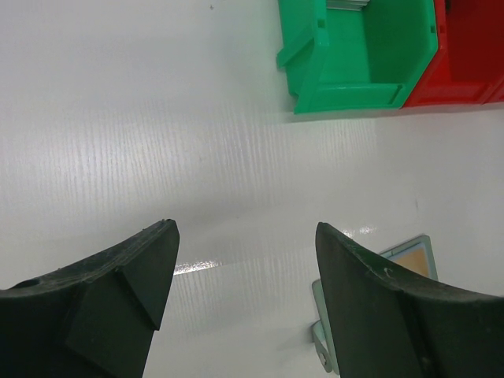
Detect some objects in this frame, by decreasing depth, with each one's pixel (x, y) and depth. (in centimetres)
- red plastic bin: [467, 67]; 35.1 cm
- green plastic bin: [373, 57]; 32.2 cm

